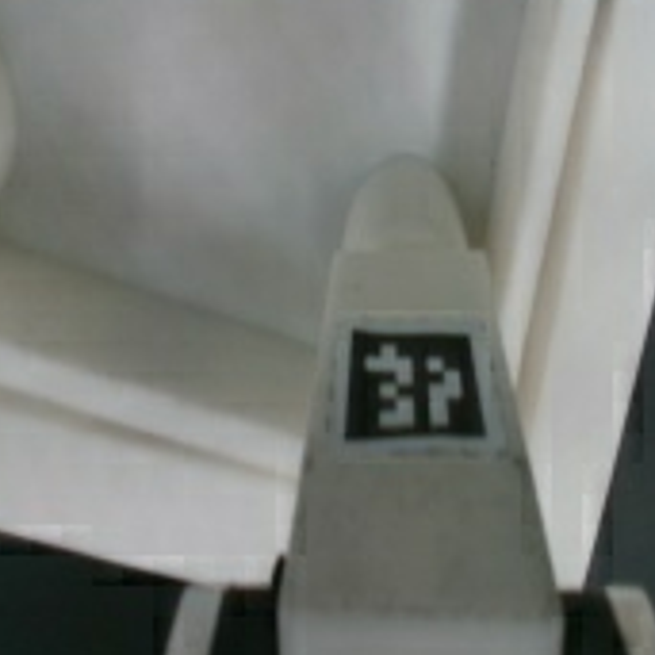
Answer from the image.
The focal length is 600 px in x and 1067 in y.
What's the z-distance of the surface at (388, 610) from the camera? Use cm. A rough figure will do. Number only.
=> 6
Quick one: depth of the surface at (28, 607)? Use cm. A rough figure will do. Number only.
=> 20
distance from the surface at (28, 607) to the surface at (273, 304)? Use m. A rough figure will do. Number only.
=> 0.10
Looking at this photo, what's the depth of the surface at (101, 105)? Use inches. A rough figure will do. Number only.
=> 6
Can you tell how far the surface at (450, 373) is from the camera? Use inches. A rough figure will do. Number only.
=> 4
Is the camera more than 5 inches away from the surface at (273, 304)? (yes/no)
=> yes
